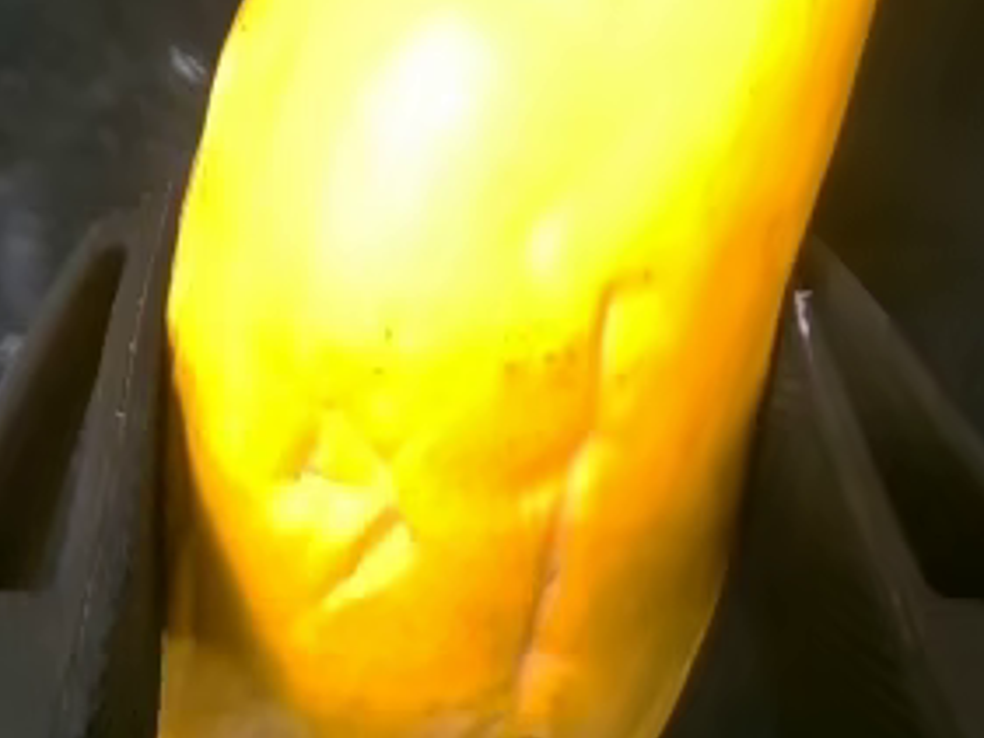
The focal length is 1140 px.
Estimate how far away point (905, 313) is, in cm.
17.9
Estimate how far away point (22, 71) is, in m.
0.19
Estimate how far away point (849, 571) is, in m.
0.09
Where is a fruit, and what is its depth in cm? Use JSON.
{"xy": [548, 43], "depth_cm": 9.5}
